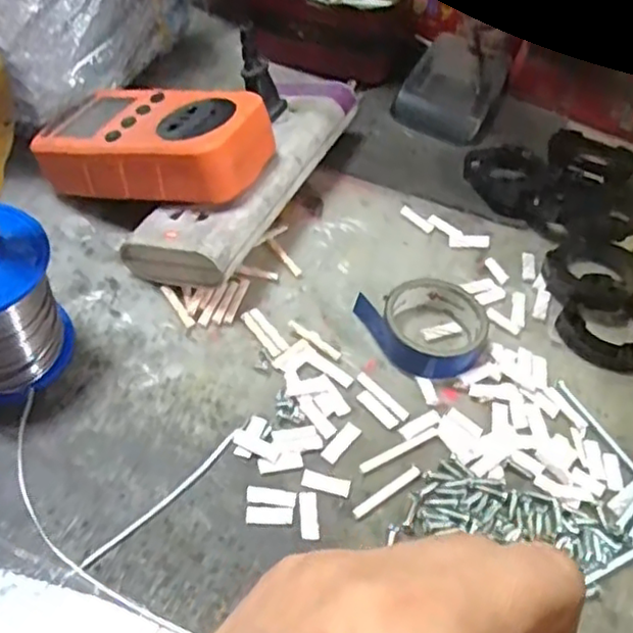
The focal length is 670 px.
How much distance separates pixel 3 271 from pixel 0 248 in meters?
0.010

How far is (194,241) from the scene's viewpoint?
333 millimetres

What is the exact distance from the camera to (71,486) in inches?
11.22

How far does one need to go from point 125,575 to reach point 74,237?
0.630ft

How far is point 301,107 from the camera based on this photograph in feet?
1.343

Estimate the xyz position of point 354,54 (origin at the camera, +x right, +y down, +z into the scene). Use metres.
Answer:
(0.027, -0.187, 0.480)

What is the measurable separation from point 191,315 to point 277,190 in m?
0.082

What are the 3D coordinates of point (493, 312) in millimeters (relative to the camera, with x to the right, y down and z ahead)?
(96, -2, 367)

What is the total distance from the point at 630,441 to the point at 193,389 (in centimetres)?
21.1

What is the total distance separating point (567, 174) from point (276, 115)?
0.190 metres

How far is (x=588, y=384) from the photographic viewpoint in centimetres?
34.6

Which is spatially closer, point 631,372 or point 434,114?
point 631,372

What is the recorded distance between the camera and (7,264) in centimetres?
27.8

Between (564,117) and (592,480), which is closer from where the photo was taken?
(592,480)

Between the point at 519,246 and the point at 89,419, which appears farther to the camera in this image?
the point at 519,246

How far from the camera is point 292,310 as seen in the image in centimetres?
35.7

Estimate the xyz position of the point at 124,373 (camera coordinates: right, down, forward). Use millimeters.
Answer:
(-92, 27, 324)

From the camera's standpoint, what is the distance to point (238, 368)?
33.1 centimetres

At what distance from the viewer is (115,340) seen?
0.335 meters

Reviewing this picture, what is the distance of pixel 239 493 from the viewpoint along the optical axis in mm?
291

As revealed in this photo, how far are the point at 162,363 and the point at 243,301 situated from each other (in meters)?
0.055

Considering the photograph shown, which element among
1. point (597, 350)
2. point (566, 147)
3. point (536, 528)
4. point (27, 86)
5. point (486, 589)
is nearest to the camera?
point (486, 589)

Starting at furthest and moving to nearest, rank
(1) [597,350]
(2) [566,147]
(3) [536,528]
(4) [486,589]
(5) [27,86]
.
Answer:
(2) [566,147], (5) [27,86], (1) [597,350], (3) [536,528], (4) [486,589]
